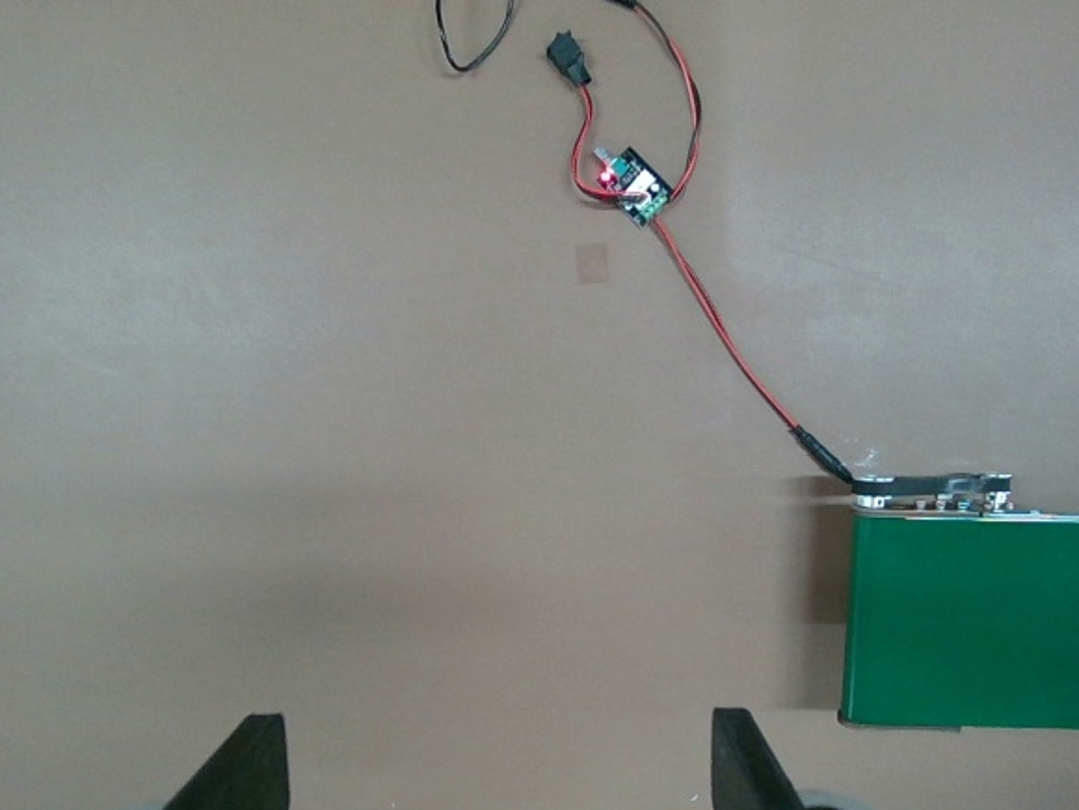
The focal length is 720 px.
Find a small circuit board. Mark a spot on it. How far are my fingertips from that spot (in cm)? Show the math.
Where the fingertips would meet: at (503, 727), depth ~ 16.4 cm
Small circuit board: at (627, 172), depth ~ 52.9 cm
Forward = object depth - fingertip depth = 52.9 - 16.4 = 36.5 cm
Right of the fingertips ~ 6.8 cm
Down from the fingertips ~ -27.0 cm
Distance = sqrt(forward**2 + right**2 + down**2) = sqrt(36.5**2 + 6.8**2 + (-27.0)**2) = 45.9 cm
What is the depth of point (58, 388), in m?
0.571
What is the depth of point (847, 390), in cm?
54.8
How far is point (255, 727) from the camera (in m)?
0.140
